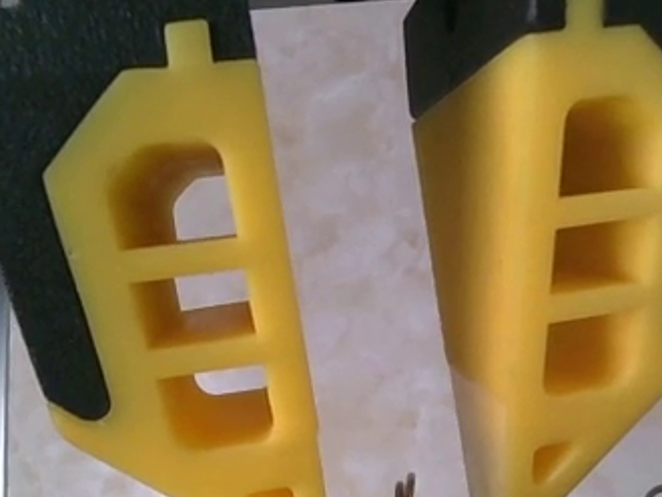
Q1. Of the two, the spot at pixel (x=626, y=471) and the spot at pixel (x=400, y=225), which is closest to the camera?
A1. the spot at pixel (x=626, y=471)

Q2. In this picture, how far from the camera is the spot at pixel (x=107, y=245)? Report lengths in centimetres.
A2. 7.6 centimetres

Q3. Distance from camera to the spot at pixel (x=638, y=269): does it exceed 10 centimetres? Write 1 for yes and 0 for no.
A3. 0

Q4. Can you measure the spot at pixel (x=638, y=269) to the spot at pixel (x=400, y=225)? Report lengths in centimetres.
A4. 38.9 centimetres

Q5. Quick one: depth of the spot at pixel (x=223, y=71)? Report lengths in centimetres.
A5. 7.2 centimetres

